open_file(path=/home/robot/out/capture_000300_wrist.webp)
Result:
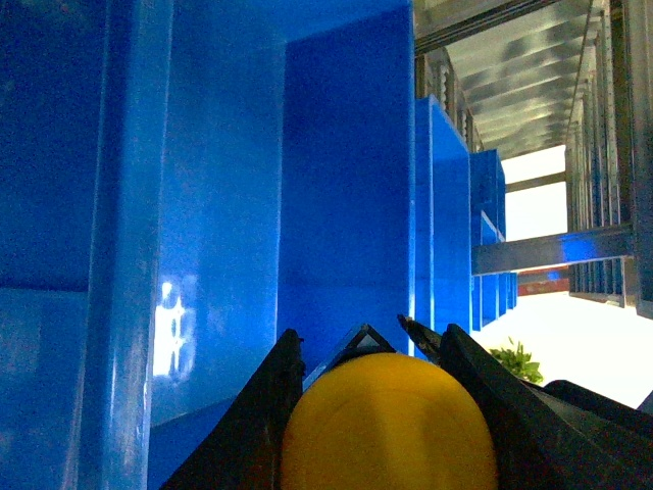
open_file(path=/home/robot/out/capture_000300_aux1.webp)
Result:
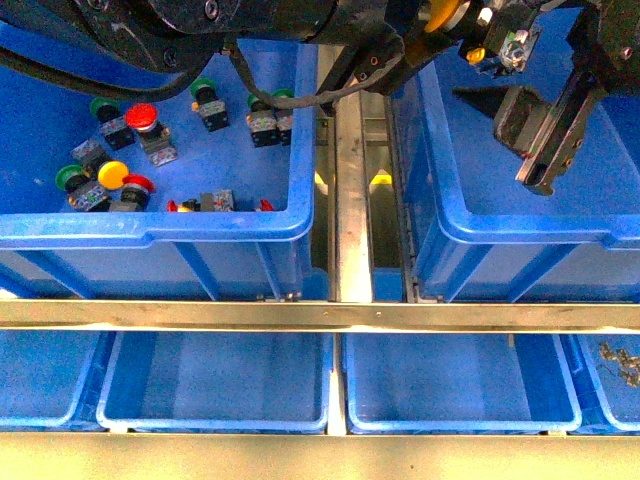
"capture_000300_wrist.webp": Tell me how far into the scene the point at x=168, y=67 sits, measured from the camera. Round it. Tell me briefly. 0.13 m, roughly.
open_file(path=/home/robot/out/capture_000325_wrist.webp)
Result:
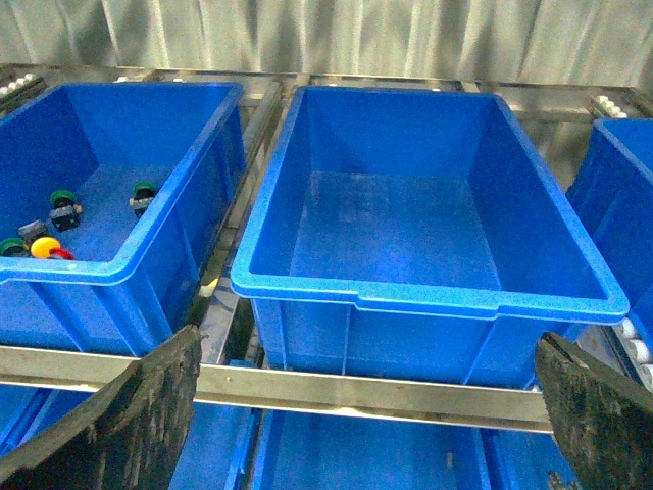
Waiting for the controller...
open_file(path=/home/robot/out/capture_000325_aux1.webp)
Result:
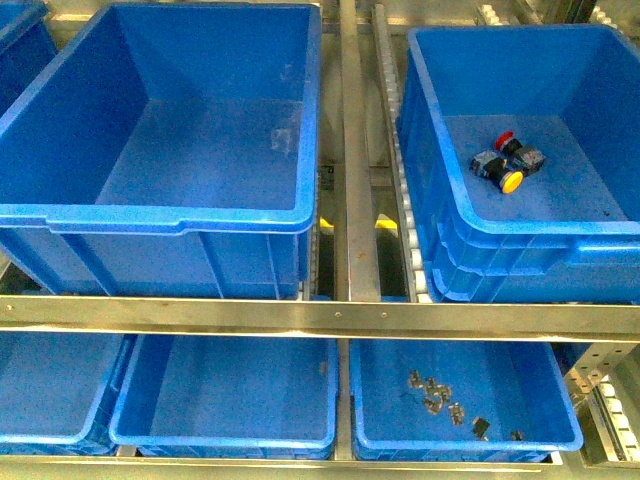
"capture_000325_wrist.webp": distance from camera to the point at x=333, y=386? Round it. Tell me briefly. About 0.43 m.
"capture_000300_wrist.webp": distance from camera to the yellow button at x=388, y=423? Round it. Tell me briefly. About 0.07 m.
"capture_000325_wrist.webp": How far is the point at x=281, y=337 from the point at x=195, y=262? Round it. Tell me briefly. Roughly 0.20 m in a straight line.
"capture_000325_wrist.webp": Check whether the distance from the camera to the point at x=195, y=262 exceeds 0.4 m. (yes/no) yes
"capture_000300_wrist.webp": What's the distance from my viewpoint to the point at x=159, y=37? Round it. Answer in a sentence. It's roughly 0.13 m from the lens.
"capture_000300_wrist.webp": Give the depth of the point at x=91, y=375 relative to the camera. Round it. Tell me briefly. About 0.11 m from the camera.
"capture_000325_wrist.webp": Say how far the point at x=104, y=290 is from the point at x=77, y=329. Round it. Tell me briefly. Roughly 0.09 m.
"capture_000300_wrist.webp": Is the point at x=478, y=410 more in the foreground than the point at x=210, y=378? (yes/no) yes
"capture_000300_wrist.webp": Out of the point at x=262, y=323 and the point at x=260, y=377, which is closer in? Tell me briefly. The point at x=260, y=377.
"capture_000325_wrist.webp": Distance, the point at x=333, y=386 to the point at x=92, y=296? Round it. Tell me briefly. Best guess: 0.26 m.
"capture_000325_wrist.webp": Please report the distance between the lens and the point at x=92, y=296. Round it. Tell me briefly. About 0.40 m from the camera.
